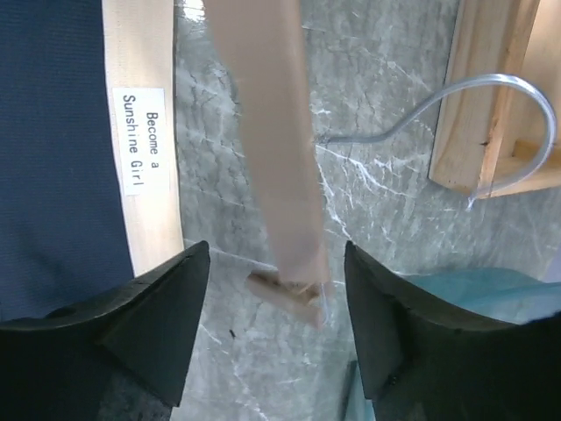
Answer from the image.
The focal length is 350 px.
Question: Which side should I shove the wooden tray located at (466, 132) from, right or left, so it slides out of the frame across the closer side edge?
Answer: left

Question: When adding a border on one side to centre the wooden tray located at (466, 132), which side is left without a border, right or left?
Answer: left

Question: Would lifting the label located at (144, 140) straight up in the picture leave it on the left side of the image?
Answer: yes

